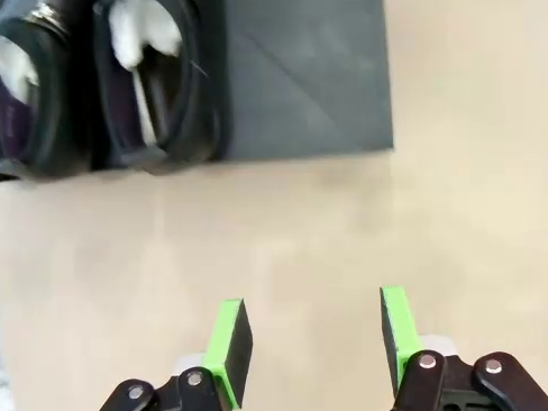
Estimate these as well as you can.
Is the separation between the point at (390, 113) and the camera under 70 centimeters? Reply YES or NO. YES
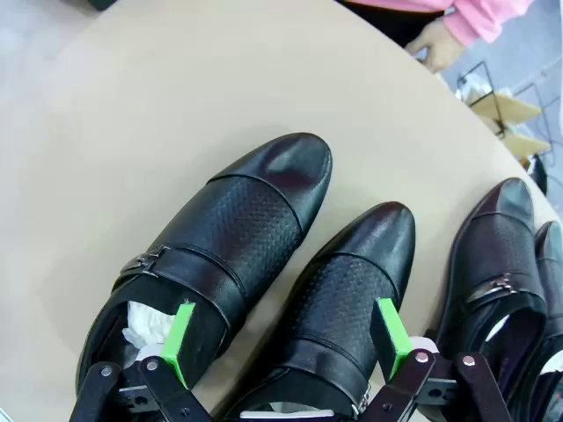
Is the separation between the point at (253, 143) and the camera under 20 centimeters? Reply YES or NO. NO
